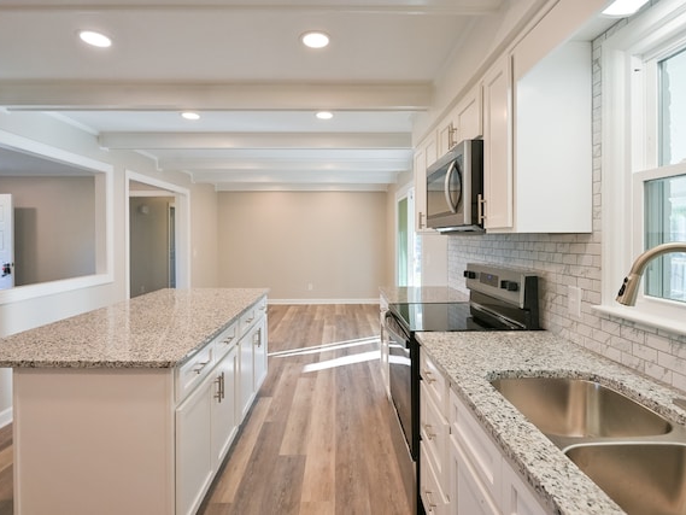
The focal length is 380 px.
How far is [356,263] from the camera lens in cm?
775

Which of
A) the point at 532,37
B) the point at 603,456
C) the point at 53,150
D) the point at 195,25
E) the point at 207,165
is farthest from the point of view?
the point at 207,165

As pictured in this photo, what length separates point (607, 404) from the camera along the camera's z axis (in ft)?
3.89

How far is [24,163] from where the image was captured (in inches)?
179

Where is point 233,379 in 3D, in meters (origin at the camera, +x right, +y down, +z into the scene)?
(-0.67, 0.75, 2.39)

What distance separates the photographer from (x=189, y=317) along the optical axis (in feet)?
7.47

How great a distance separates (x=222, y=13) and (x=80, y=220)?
4.60m

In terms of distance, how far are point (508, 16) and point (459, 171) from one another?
662 mm

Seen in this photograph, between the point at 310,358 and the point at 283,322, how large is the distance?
191cm

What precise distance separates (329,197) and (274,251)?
1.56m

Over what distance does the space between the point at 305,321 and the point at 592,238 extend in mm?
5108

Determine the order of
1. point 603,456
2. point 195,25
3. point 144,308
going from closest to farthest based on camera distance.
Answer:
1. point 603,456
2. point 195,25
3. point 144,308

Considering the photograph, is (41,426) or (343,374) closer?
(41,426)

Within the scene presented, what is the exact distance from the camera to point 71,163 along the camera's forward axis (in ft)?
11.7

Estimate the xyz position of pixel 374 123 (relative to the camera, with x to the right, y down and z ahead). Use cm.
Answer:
(29, -123, 353)

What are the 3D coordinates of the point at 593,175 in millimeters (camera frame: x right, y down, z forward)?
(978, -319, 1483)

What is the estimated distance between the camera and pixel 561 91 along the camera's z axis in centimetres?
148

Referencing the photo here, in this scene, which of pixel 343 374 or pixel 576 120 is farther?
pixel 343 374

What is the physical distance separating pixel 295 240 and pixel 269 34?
5.83 meters

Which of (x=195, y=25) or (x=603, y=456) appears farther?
(x=195, y=25)

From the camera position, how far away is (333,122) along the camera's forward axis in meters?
3.50

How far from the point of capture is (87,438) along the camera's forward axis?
5.09 feet

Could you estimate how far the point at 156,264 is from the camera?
25.3 ft
